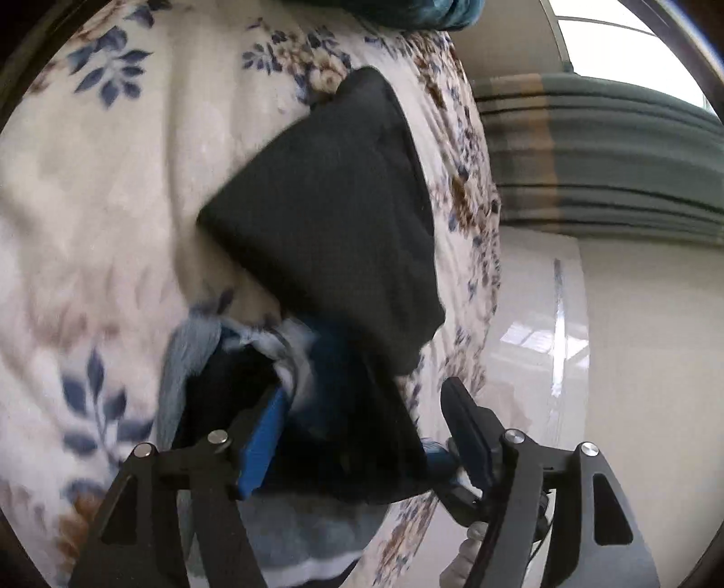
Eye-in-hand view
Compared with the folded black garment at (331,217), is point (424,210) farther from the camera?
Yes.
what is distance of point (138,220) to the camera
Answer in centimetres.
11.0 centimeters.
Please verify whether the lens is less than 20 centimeters from point (136,273).
Yes.
Guess how far point (526,234) is from the lens. Answer in centimetres.
130.4 centimeters.
